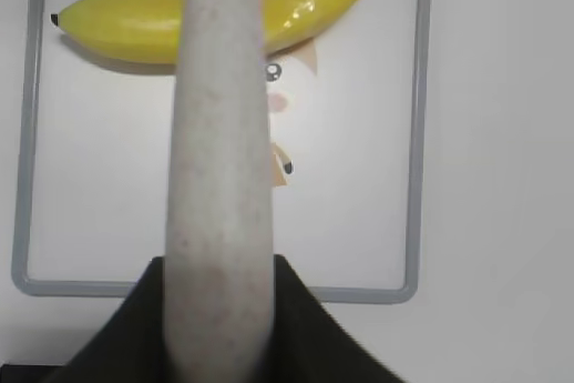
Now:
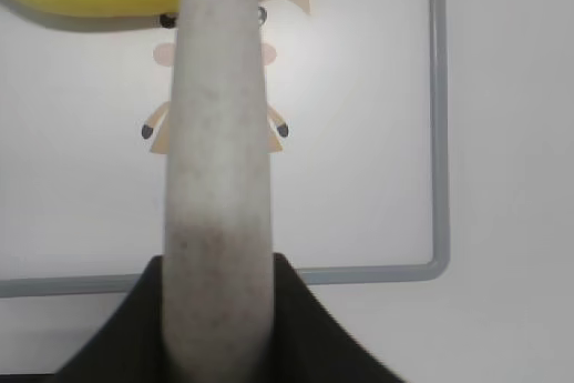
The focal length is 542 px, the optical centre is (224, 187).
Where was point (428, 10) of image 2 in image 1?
[413, 78]
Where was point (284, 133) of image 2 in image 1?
[288, 170]
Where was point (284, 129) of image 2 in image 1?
[289, 167]
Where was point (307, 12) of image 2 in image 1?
[315, 73]
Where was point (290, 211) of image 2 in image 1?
[293, 235]
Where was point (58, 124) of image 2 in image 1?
[103, 149]
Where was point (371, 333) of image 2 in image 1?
hidden
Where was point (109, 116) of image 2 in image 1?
[146, 145]
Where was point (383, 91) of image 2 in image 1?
[375, 141]
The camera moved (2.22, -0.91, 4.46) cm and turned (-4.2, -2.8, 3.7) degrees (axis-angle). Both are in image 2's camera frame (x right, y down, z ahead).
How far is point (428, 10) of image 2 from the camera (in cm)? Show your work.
In image 1: (413, 78)
Lens distortion: small
Without the rotation = (413, 78) rotated by (4.2, 2.8, -3.7) degrees = (438, 20)
Parallax in x = 438 - 428 = 10 px
Pixels from centre = 438 - 224 = 214 px
Depth = (focal length * move right - pixels from centre * move ahead) / parallax = (542 * 2.22 - 214 * 4.46) / 10 = (1203.24 - 954.44) / 10 = 248.8 / 10 = 24.9 cm
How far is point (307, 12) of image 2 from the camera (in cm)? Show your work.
In image 1: (315, 73)
Lens distortion: small
Without the rotation = (315, 73) rotated by (4.2, 2.8, -3.7) degrees = (335, 23)
Parallax in x = 335 - 307 = 28 px
Pixels from centre = 335 - 224 = 111 px
Depth = (focal length * move right - pixels from centre * move ahead) / parallax = (542 * 2.22 - 111 * 4.46) / 28 = (1203.24 - 495.06) / 28 = 708.18 / 28 = 25.3 cm
